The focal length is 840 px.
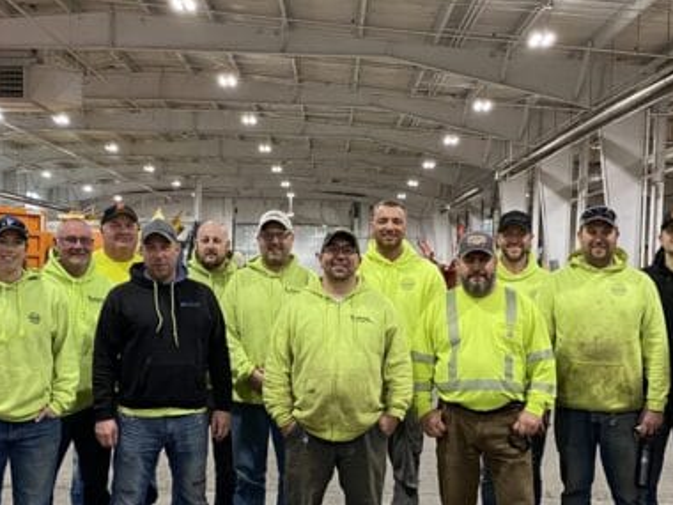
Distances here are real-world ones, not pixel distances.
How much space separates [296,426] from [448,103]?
751 inches

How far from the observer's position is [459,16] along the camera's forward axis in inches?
634

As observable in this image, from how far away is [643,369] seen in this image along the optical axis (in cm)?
447

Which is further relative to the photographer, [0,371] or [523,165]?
[523,165]

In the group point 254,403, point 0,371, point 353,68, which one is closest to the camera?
point 0,371

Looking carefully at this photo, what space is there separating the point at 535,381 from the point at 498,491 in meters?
0.60

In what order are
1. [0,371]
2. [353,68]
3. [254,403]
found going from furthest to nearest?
[353,68], [254,403], [0,371]

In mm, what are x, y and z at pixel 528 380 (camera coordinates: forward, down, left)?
(4261, 659, -986)

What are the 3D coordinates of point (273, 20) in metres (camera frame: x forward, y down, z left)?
(16.54, -4.40, 1.21)

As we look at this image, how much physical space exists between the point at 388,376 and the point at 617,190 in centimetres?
1574

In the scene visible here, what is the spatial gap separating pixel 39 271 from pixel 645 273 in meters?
3.38

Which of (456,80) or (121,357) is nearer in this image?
(121,357)

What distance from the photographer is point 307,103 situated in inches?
858

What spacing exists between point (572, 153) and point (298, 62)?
770cm

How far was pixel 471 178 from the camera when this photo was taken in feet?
108

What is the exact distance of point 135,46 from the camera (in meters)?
16.8

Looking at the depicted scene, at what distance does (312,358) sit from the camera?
4153mm

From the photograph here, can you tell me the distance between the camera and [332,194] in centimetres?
4285

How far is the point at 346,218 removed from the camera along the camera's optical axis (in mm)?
44589

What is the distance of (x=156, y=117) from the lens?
82.9 ft

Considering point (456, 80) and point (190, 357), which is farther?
point (456, 80)

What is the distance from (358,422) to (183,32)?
46.3 feet

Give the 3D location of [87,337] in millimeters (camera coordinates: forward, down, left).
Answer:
(4601, 477, 1385)
